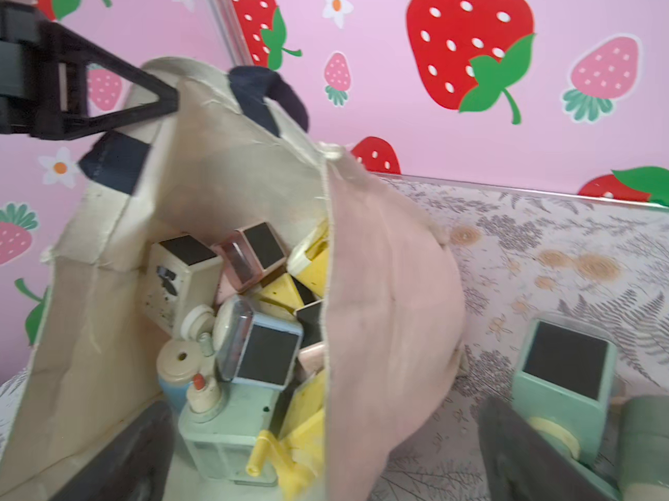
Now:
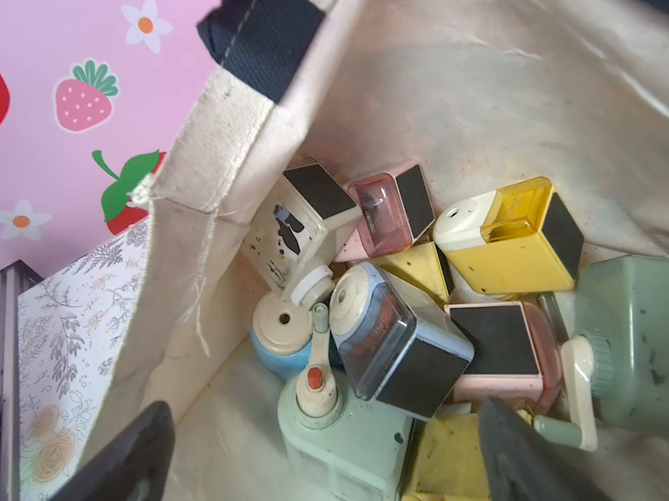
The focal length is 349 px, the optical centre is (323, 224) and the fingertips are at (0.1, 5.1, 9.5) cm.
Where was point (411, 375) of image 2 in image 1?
[258, 352]
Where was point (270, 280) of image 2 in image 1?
[164, 325]
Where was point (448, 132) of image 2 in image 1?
[272, 196]
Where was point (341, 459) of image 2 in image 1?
[224, 435]
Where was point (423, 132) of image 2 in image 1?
[258, 199]
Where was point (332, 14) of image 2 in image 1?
[155, 144]
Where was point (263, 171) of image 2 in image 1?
[128, 234]
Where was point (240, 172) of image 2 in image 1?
[110, 237]
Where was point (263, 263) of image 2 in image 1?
[156, 313]
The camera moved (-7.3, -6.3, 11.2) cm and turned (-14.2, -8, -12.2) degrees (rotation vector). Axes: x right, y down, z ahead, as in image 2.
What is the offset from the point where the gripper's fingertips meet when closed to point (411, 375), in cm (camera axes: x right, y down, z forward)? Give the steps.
In image 1: (258, 352)
Lens distortion: small
Corrected for the turn = (258, 352) rotated by (14.2, 8, 12.2) degrees = (295, 249)
Parallax in y = 249 - 375 = -126 px
Pixels from centre = 249 - 224 = 25 px
Depth = (focal length × move down - pixels from centre × move ahead) / parallax = (349 × (-6.3) - 25 × 11.2) / (-126) = (-2198.7 - 280) / (-126) = -2478.7 / (-126) = 19.7 cm
Right of the camera ≈ 5.0 cm
Down from the camera ≈ 8.0 cm
From the fingertips = (right, down, depth) - fingertips = (5.0, 8.0, 19.7) - (0.1, 5.1, 9.5) = (4.9, 2.9, 10.2) cm
Between the fingers? no
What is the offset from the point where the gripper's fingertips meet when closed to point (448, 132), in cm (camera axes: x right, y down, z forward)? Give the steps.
In image 1: (272, 196)
Lens distortion: small
Corrected for the turn = (272, 196) rotated by (14.2, 8, 12.2) degrees = (336, 101)
Parallax in x = 336 - 448 = -112 px
Pixels from centre = 336 - 323 = 13 px
Depth = (focal length × move right - pixels from centre × move ahead) / parallax = (349 × (-7.3) - 13 × 11.2) / (-112) = (-2547.7 - 145.6) / (-112) = -2693.3 / (-112) = 24.0 cm
Right of the camera ≈ 8.6 cm
Down from the camera ≈ -5.9 cm
From the fingertips = (right, down, depth) - fingertips = (8.6, -5.9, 24.0) - (0.1, 5.1, 9.5) = (8.5, -11.0, 14.5) cm
Between the fingers? no
